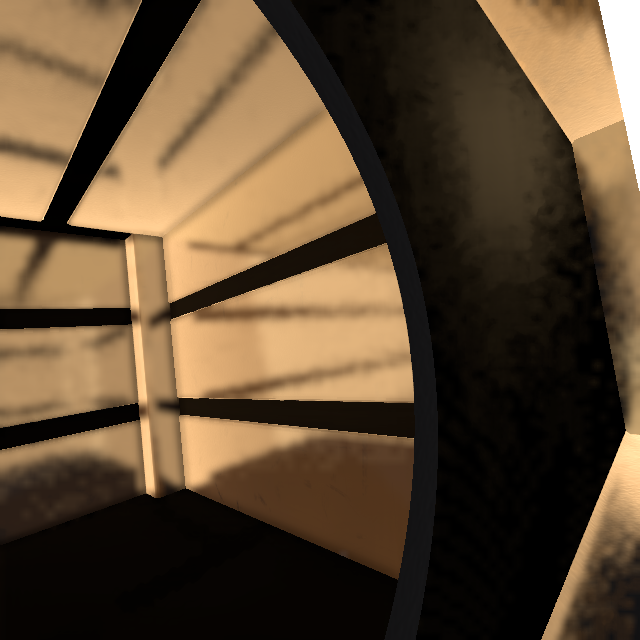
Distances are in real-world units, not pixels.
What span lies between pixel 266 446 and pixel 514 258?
15.6 centimetres

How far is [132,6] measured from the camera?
8.8cm

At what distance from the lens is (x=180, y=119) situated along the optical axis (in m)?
0.130

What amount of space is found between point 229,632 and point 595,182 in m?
0.144

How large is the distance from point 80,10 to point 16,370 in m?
0.184

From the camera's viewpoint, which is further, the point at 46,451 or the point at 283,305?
the point at 46,451

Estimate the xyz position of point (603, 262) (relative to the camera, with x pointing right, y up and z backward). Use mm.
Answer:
(50, 10, -63)

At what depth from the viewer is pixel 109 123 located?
0.129m

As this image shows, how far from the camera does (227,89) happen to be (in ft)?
0.389

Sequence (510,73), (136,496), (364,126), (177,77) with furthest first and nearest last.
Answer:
(136,496)
(177,77)
(510,73)
(364,126)

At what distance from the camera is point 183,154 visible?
15.2cm

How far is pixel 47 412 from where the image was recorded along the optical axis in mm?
202

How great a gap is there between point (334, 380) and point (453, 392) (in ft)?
0.383

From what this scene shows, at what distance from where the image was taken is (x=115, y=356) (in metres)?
0.230

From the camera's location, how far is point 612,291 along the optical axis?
0.206 feet

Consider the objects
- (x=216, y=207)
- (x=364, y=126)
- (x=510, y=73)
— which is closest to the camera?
(x=364, y=126)

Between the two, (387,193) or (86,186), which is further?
(86,186)

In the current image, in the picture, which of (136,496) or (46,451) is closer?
(46,451)

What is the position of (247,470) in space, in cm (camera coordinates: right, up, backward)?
(-3.6, -7.5, -17.9)

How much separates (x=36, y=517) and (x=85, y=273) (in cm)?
13.9

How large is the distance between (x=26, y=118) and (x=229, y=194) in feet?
0.268

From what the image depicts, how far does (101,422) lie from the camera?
0.220 meters

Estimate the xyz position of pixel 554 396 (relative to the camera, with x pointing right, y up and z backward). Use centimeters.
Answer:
(2.2, -0.7, -3.4)
